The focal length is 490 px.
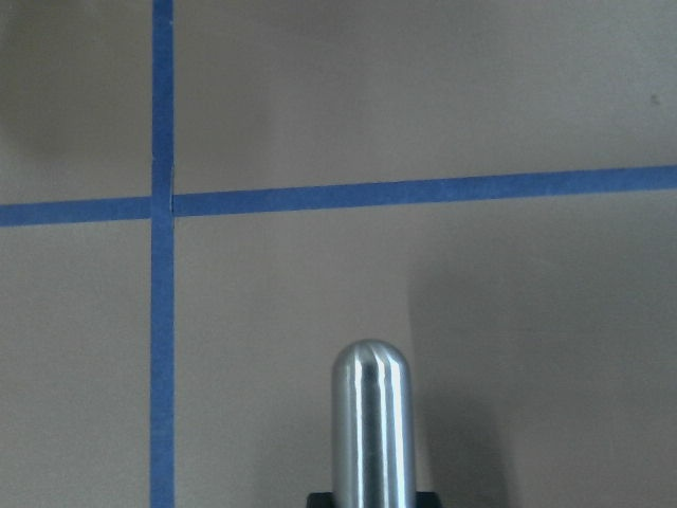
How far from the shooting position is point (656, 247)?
18.9 cm

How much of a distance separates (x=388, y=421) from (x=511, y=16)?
171 mm

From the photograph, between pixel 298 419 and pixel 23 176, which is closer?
pixel 298 419

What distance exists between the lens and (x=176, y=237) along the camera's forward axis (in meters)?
0.205

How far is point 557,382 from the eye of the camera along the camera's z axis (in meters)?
0.186

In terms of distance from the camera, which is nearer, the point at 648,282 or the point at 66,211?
the point at 648,282

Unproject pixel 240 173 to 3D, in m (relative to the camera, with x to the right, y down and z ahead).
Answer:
(-0.041, -0.035, 0.206)

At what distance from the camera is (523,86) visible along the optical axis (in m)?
0.201

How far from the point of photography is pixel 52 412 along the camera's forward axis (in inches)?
7.89

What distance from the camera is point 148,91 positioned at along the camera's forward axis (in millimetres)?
214

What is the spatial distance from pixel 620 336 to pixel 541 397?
0.038 m

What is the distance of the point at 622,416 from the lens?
18.3 cm

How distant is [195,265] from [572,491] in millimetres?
169

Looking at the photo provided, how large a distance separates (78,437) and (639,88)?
266 mm

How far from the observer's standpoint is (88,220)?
209 millimetres

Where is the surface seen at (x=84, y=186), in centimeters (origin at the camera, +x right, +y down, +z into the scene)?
(-11.0, -3.0, 21.1)

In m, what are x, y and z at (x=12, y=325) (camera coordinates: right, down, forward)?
(-0.138, 0.029, 0.206)

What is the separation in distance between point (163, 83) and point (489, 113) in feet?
0.458

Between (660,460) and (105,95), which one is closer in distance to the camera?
(660,460)

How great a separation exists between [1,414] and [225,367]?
0.097m

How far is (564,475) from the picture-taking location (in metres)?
0.182
